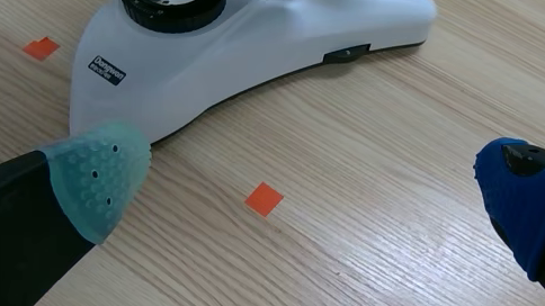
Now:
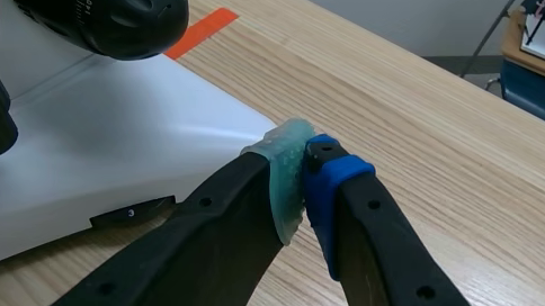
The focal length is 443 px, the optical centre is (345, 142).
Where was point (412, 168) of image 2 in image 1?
[514, 39]
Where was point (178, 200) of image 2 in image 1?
[371, 48]
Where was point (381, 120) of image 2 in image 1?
[487, 8]
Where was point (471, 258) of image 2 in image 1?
out of view
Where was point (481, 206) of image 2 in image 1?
out of view
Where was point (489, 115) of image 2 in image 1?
out of view
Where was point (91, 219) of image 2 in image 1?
[325, 55]
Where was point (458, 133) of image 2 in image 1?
[543, 18]
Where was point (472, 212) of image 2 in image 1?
out of view
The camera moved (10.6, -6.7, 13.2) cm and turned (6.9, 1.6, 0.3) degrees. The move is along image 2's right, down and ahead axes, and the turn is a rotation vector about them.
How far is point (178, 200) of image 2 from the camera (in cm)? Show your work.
Match in image 1: (371, 48)
Lens distortion: small
Without the rotation = (371, 48) rotated by (-6.9, -1.6, -0.3) degrees = (358, 103)
Shift in x = 358 − 178 = 180 px
Pixels from centre = 358 − 345 = 13 px
Depth = (focal length × move right − pixels from centre × move ahead) ÷ shift = (443 × 10.6 − 13 × 13.2) ÷ 180 = (4695.8 − 171.6) ÷ 180 = 4524.2 ÷ 180 = 25.1 cm
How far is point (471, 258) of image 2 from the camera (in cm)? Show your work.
Match in image 1: out of view, so can't triangulate
Estimated depth ≈ 27.5 cm
